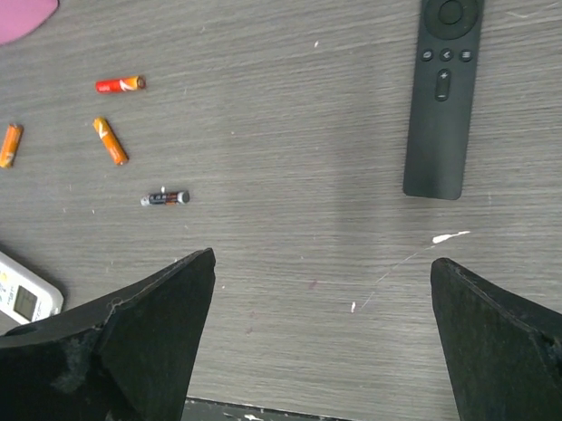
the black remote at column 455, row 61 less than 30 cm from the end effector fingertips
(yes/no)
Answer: yes
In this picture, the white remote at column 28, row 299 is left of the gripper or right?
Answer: left
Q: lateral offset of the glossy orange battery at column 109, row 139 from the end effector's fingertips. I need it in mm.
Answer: left 184 mm
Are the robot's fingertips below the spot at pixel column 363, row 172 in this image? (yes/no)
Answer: yes
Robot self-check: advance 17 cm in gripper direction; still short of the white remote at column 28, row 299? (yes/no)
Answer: no
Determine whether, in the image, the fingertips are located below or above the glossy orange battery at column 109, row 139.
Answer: below
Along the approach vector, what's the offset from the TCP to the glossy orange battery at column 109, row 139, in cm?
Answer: around 18 cm
